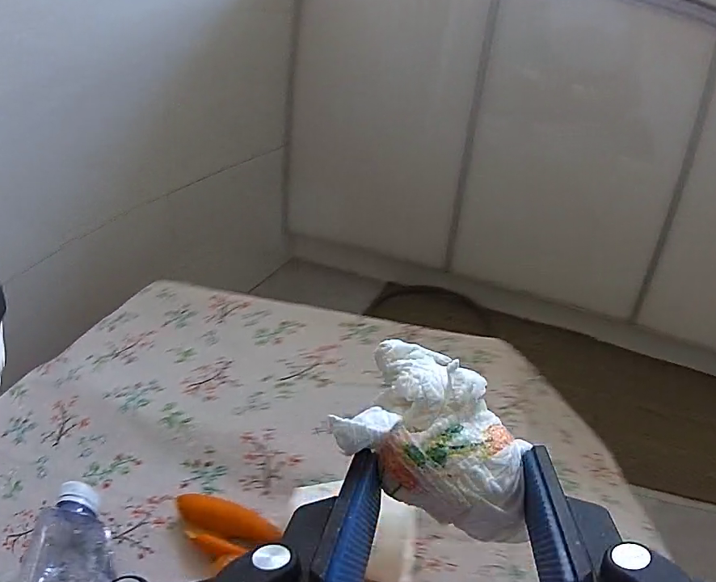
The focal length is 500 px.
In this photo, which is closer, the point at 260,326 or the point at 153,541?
the point at 153,541

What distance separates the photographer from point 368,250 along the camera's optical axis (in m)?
1.112

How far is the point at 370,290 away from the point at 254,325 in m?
0.625

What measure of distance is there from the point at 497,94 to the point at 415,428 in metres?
0.846

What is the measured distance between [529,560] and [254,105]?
88.8 centimetres

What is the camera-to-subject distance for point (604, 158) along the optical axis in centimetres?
78.7

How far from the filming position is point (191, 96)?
2.474 feet

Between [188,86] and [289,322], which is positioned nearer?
[289,322]

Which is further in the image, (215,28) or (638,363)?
(638,363)

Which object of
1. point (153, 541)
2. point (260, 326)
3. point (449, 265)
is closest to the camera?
point (153, 541)

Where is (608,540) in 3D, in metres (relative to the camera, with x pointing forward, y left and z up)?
(0.073, -0.044, -0.045)

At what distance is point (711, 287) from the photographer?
2.577 ft

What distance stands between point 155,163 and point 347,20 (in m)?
0.456

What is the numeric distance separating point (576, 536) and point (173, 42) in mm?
806

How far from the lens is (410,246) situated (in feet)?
3.436

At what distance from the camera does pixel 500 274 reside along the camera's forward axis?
3.234 ft

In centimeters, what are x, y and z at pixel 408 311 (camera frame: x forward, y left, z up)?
(103.8, -10.5, -4.3)

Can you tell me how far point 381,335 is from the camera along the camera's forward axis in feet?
1.642

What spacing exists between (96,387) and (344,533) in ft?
1.387

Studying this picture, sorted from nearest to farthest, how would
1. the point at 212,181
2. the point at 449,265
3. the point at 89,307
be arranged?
the point at 89,307
the point at 212,181
the point at 449,265

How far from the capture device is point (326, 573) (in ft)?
0.233

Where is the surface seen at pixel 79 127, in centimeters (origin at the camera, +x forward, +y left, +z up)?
(57.3, 38.3, 22.4)

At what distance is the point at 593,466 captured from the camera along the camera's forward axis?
1.427ft
